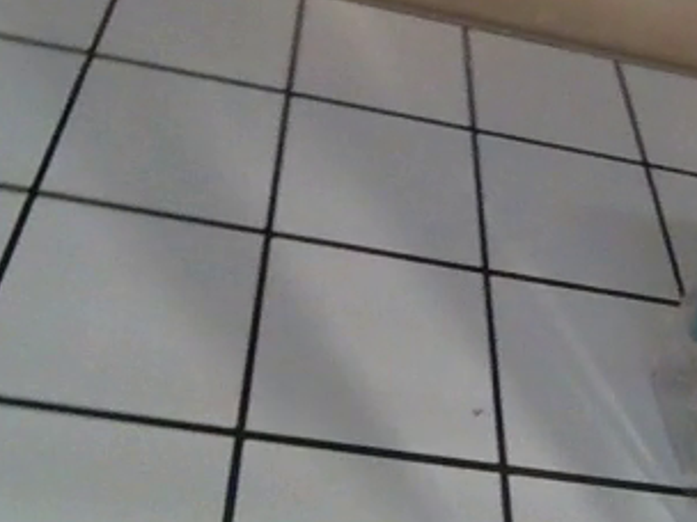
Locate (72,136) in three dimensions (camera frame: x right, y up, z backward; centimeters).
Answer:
(-12.4, 5.7, -41.3)

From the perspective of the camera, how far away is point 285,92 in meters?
0.466

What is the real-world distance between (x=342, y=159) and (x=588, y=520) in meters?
0.202

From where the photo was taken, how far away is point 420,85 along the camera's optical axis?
0.493m

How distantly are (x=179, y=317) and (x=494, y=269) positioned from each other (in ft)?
0.471

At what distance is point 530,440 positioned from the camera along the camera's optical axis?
1.164 feet

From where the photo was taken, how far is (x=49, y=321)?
34.6cm

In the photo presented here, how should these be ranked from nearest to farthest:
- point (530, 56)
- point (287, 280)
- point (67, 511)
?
point (67, 511) < point (287, 280) < point (530, 56)

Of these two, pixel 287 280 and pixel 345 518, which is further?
pixel 287 280

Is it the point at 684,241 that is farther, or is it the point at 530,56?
the point at 530,56

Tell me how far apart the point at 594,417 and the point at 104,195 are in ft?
0.741

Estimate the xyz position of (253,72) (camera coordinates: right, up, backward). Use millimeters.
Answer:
(-49, 99, -471)

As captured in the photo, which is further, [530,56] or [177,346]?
[530,56]

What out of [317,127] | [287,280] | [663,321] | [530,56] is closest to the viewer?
[287,280]

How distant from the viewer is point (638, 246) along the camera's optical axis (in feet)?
1.457

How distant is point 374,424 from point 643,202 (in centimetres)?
21.1

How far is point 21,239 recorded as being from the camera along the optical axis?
36.9 centimetres

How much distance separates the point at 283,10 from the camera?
0.513 metres

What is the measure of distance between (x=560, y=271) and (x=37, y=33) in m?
0.283

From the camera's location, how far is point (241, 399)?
0.341m

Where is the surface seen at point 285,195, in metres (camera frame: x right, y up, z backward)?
(-0.028, 0.030, -0.416)

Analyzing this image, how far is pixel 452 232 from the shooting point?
0.422 metres

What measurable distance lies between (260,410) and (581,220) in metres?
0.199
